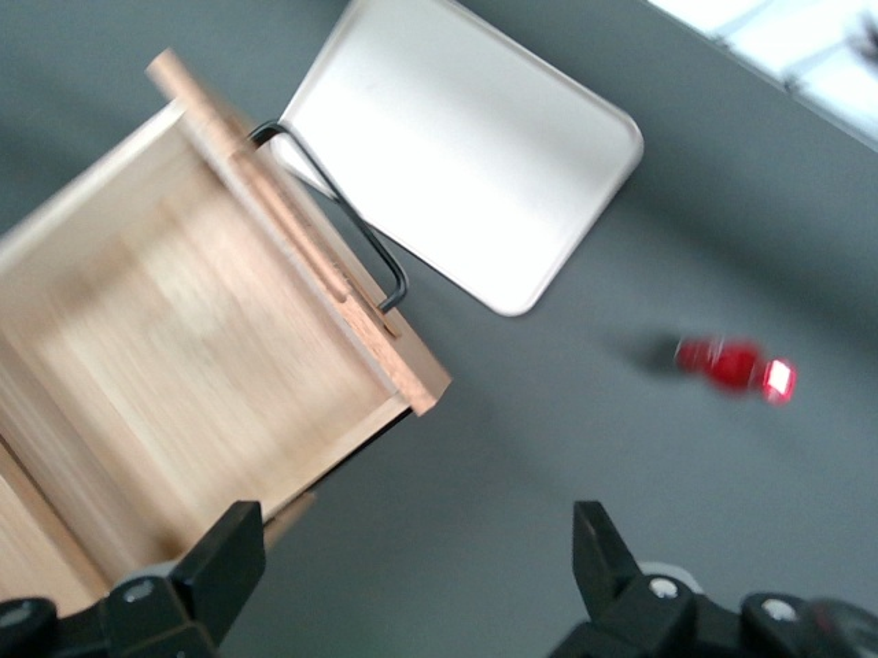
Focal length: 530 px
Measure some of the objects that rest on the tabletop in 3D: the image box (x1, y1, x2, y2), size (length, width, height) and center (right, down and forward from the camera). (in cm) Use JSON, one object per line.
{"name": "red bottle", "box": [675, 339, 796, 404], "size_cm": [4.8, 4.4, 17.3], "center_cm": [28.8, 3.5, 52.7]}

